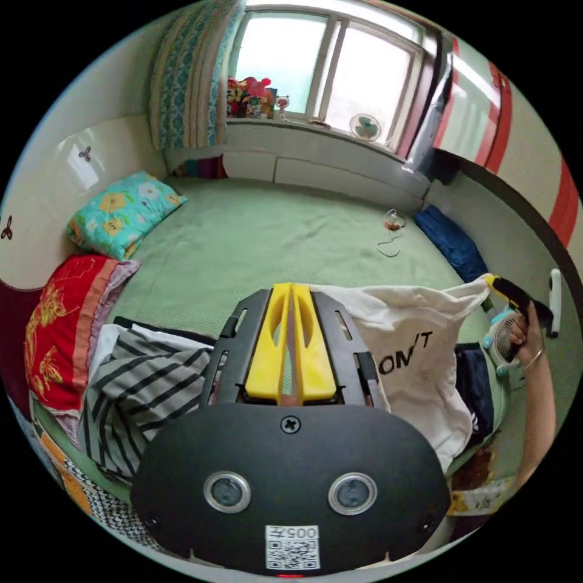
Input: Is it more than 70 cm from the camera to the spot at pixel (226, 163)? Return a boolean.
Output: True
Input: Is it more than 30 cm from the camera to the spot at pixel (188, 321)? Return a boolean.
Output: True
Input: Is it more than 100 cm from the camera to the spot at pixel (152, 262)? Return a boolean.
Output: False
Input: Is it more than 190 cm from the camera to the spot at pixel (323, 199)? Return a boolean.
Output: False
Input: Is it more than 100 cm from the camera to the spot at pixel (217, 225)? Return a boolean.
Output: False
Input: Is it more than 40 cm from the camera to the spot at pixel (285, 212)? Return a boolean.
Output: True
